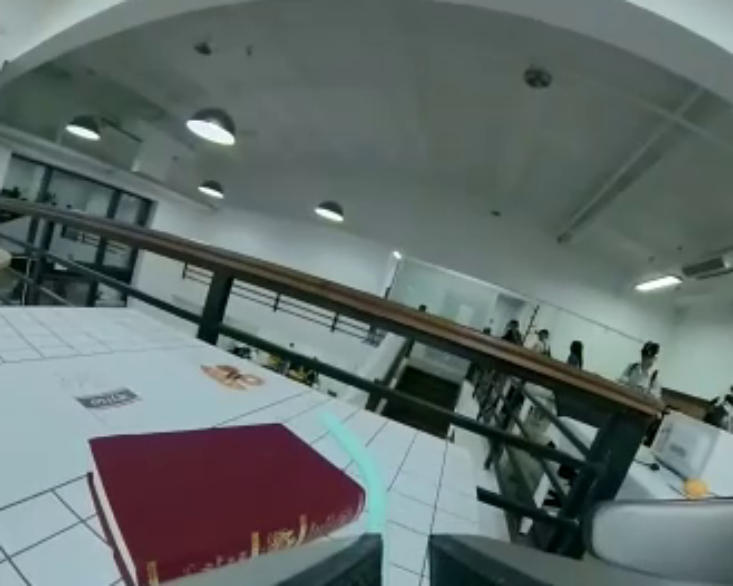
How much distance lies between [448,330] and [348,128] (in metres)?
4.723

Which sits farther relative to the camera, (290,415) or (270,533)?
(290,415)

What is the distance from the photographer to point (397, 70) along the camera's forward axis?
341.8 centimetres

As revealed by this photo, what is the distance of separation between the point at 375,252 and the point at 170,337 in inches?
208.84

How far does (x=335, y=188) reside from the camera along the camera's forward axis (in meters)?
6.013

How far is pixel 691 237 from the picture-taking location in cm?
347.7

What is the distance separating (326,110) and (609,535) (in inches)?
203.05

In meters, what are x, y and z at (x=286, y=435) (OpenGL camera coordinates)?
(-0.098, -0.164, -0.367)

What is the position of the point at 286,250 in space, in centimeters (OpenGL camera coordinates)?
(-147.1, 80.0, -628.5)

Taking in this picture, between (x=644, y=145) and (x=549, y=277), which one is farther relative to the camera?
(x=549, y=277)

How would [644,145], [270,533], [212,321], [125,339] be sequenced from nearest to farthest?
[270,533]
[125,339]
[212,321]
[644,145]

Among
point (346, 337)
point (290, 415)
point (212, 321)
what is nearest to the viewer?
point (290, 415)

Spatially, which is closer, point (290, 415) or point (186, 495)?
point (186, 495)

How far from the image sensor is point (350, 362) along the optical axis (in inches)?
236.94

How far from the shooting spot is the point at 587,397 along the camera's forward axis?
697mm

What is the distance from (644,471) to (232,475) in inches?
52.41

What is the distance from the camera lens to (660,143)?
8.288 ft

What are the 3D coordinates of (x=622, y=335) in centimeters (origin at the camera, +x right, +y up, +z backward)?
(436.6, -53.4, -481.6)

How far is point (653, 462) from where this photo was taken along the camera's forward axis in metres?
0.997

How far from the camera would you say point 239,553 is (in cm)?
18.1

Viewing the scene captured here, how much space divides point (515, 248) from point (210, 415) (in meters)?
5.693

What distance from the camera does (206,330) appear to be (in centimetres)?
100.5

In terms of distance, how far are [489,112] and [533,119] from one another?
491 mm
